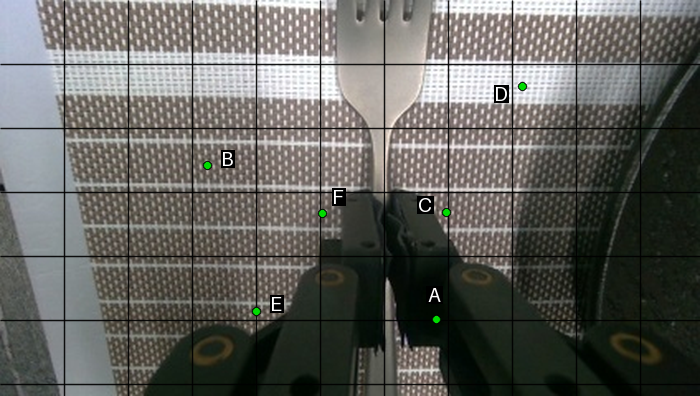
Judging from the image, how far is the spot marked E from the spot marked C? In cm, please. 6.9
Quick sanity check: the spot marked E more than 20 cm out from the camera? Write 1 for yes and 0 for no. 0
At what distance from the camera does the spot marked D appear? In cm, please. 9.9
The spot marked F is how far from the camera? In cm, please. 10.8
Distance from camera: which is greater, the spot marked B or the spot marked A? spot marked B
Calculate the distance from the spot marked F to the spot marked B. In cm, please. 3.6
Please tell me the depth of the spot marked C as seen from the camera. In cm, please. 10.9
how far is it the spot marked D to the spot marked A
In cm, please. 6.8
